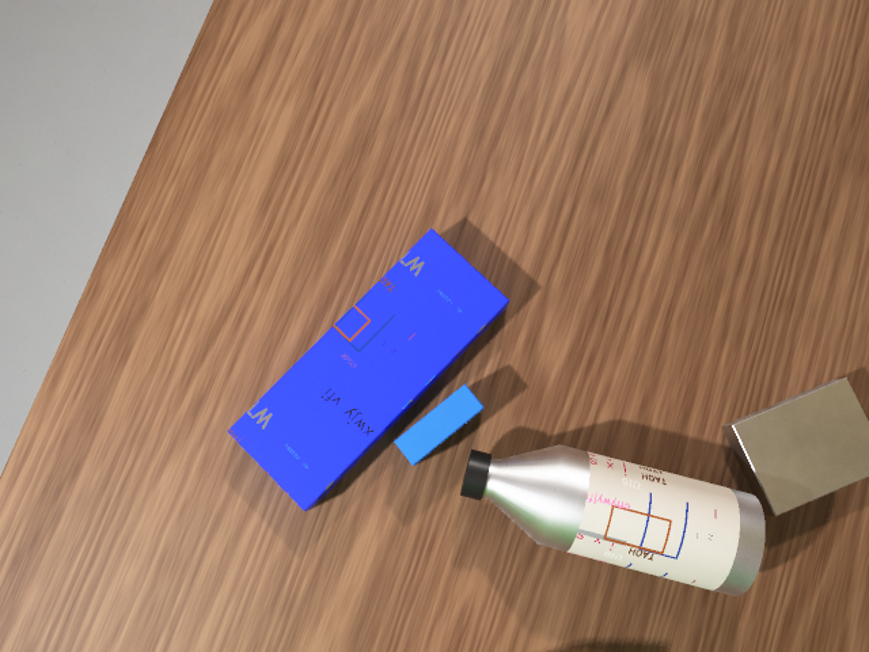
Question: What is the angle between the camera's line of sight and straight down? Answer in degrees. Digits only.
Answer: 10

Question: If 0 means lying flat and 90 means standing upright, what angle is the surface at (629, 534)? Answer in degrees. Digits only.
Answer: 20

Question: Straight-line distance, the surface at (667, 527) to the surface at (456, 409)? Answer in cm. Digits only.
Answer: 14

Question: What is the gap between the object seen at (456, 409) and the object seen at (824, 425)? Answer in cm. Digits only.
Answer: 16

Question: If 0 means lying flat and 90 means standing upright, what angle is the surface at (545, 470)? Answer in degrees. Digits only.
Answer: 40

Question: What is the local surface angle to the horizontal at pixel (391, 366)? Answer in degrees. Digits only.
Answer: 0

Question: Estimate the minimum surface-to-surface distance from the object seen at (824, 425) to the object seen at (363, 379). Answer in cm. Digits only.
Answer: 17

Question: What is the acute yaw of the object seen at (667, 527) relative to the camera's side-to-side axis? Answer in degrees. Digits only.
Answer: 14

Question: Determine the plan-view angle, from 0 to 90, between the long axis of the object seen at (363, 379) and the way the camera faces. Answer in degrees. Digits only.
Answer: 48

